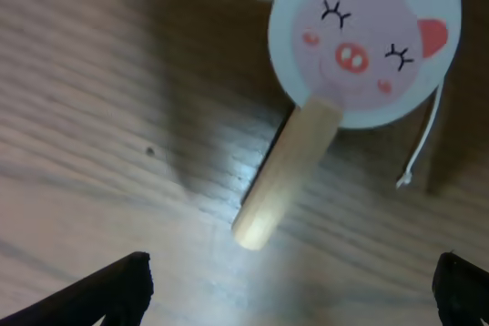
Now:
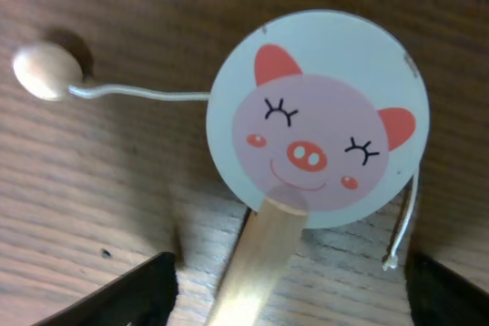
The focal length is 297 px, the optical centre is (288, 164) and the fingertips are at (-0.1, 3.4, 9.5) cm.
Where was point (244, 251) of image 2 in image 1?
[284, 145]
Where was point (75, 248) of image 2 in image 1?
[123, 143]
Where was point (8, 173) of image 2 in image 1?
[76, 62]
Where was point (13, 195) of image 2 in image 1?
[75, 84]
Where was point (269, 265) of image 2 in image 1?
[304, 159]
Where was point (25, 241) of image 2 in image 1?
[79, 133]
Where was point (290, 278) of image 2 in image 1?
[312, 191]
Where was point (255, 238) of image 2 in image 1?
[295, 132]
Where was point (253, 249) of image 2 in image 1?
[292, 143]
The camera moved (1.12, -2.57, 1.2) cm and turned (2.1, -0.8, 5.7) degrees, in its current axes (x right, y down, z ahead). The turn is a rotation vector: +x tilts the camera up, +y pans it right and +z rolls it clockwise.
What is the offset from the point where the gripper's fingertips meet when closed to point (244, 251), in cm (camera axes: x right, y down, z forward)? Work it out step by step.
Match in image 1: (284, 145)
Lens distortion: small
With the camera's turn undone = (284, 145) rotated by (-2.1, 0.8, -5.7) degrees = (287, 156)
Parallax in y = 156 - 251 = -95 px
Pixels from centre = 156 - 164 = -8 px
Depth = (focal length · move down - pixels from centre · move ahead) / parallax = (297 · (-2.57) - (-8) · 1.2) / (-95) = (-763.29 - (-9.6)) / (-95) = -753.69 / (-95) = 7.9 cm
Right of the camera = (x - centre x) · depth / focal length = (244 - 288) · 7.9 / 297 = -1.2 cm
Down from the camera = (y - centre y) · depth / focal length = (251 - 164) · 7.9 / 297 = 2.3 cm
From the fingertips = (right, down, depth) - fingertips = (-1.2, 2.3, 7.9) - (-0.1, 3.4, 9.5) = (-1.1, -1.1, -1.6) cm
Between the fingers? maybe
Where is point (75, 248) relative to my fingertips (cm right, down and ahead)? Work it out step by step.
Match in image 1: (123, 143)
Lens distortion: small
With the camera's turn undone = (123, 143) rotated by (-2.1, 0.8, -5.7) degrees = (128, 170)
Parallax in y = 170 - 248 = -78 px
Pixels from centre = 170 - 164 = 6 px
Depth = (focal length · move down - pixels from centre · move ahead) / parallax = (297 · (-2.57) - 6 · 1.2) / (-78) = (-763.29 - 7.2) / (-78) = -770.49 / (-78) = 9.9 cm
Right of the camera = (x - centre x) · depth / focal length = (75 - 288) · 9.9 / 297 = -7.1 cm
Down from the camera = (y - centre y) · depth / focal length = (248 - 164) · 9.9 / 297 = 2.8 cm
From the fingertips = (right, down, depth) - fingertips = (-7.1, 2.8, 9.9) - (-0.1, 3.4, 9.5) = (-7.0, -0.6, 0.4) cm
Between the fingers? no
